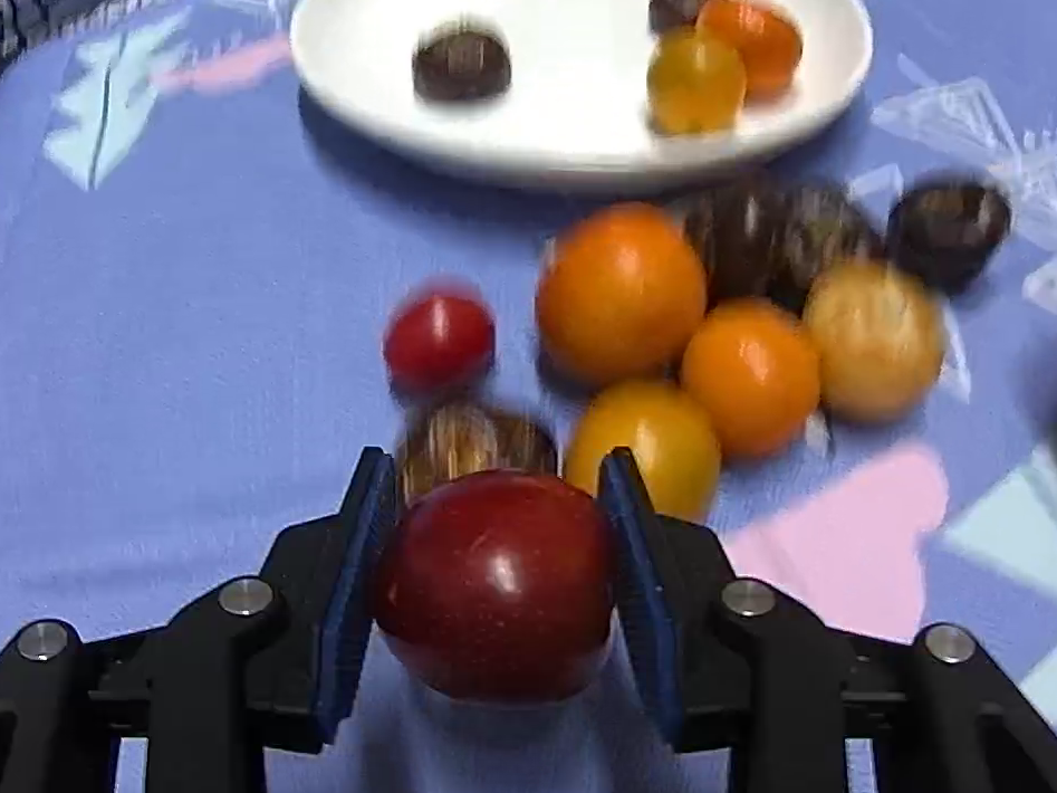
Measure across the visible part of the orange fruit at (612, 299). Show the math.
Physical size: about 4.5 cm
Edge pixels: (540, 335), (698, 257)
Size in the image = sqrt((698 - 540)^2 + (335 - 257)^2) = 176 px
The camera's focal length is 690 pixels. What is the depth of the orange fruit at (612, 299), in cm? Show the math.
Depth = focal length * physical size / size in the image = 690 * 4.5 / 176 = 17.6 cm
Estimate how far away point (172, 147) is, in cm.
28.8
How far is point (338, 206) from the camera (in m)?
0.248
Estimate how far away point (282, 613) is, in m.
0.075
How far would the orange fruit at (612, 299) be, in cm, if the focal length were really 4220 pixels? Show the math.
Depth = focal length * physical size / size in the image = 4220 * 4.5 / 176 = 107.9 cm
